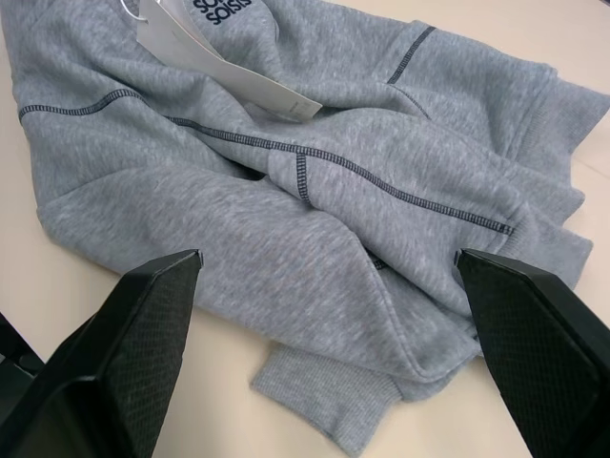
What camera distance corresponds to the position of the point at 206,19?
27.2 centimetres

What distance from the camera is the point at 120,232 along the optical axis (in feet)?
0.74

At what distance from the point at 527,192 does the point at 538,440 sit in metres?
0.23

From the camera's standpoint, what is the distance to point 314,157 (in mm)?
214

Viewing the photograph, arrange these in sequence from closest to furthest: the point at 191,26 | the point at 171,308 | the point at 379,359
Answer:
the point at 171,308 < the point at 379,359 < the point at 191,26

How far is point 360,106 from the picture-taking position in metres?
0.28

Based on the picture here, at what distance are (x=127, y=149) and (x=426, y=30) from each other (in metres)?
0.27

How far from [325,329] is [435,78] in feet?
0.80

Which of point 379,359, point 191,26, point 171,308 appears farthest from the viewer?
point 191,26

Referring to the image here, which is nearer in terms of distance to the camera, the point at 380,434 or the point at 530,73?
the point at 380,434

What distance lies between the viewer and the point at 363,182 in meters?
0.22

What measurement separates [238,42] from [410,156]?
0.15m

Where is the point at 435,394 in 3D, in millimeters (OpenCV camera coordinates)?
(72, 88, 199)

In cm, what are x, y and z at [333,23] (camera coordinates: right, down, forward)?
(3.0, -18.6, 34.0)

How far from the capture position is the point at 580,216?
28.1 centimetres

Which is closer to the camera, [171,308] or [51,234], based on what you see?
[171,308]

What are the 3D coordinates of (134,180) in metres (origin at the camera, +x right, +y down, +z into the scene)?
(-0.098, -0.028, 0.223)

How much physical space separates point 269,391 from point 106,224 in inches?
5.46

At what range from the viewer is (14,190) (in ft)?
0.86

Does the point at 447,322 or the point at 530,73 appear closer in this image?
the point at 447,322

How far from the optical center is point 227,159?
0.25 metres

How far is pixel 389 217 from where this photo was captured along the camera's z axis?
0.22m

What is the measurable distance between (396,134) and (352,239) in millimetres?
87
